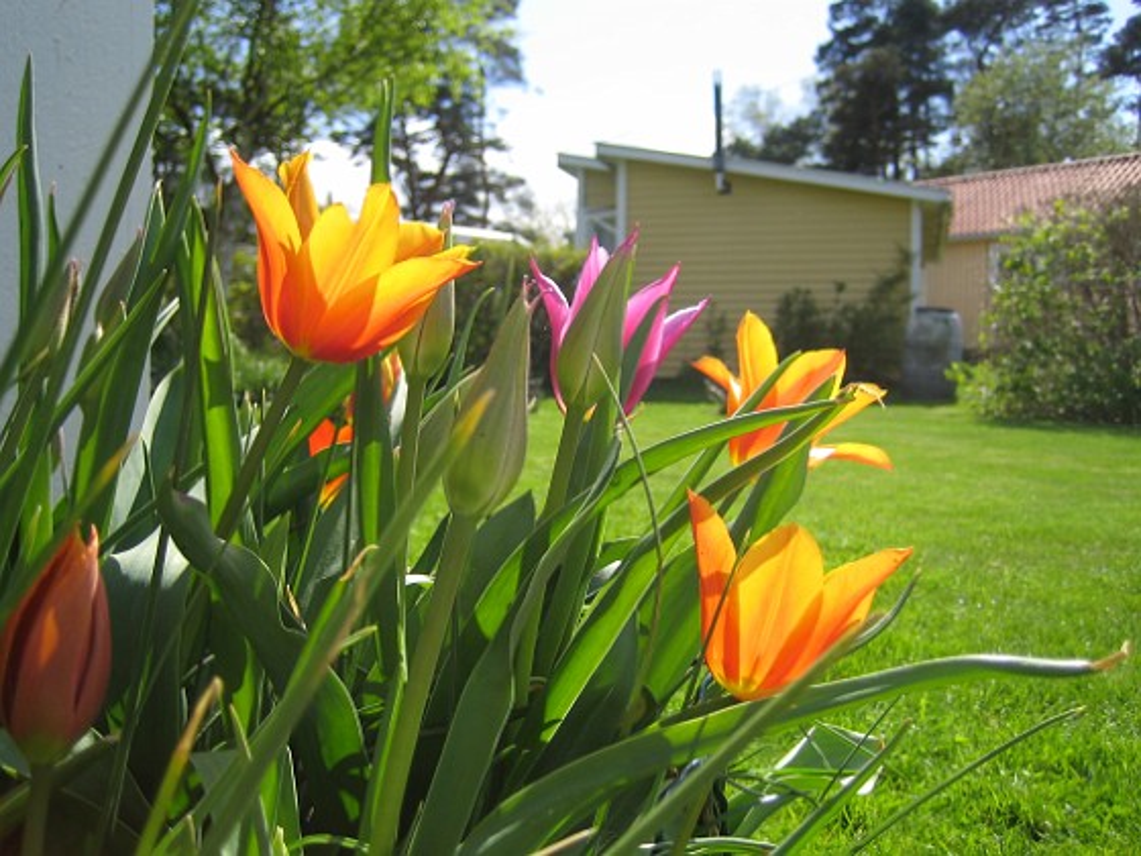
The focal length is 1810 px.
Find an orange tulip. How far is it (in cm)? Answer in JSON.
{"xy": [341, 265], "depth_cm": 56.5}
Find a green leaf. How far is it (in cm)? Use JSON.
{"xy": [278, 659], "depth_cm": 56.9}
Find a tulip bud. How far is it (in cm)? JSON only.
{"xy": [496, 422], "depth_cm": 55.1}
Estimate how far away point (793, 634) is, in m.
0.56
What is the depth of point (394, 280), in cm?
56.5
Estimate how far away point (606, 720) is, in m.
0.58
